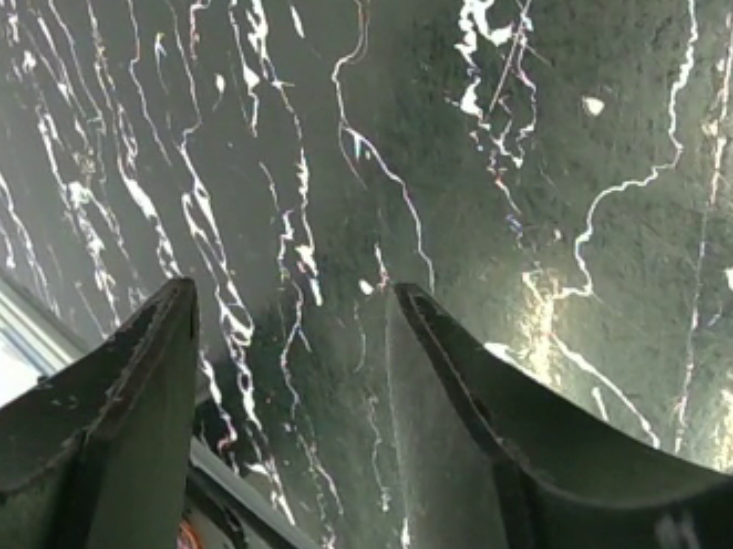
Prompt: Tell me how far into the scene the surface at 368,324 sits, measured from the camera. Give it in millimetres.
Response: approx. 314 millimetres

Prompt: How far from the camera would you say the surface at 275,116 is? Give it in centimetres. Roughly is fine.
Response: approx. 29 centimetres

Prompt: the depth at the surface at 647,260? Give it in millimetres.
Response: approx. 210 millimetres

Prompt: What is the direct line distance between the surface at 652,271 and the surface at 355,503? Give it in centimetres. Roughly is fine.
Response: approx. 23 centimetres

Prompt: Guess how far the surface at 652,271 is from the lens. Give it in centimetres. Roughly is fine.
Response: approx. 21 centimetres

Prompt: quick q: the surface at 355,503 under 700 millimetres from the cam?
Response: yep

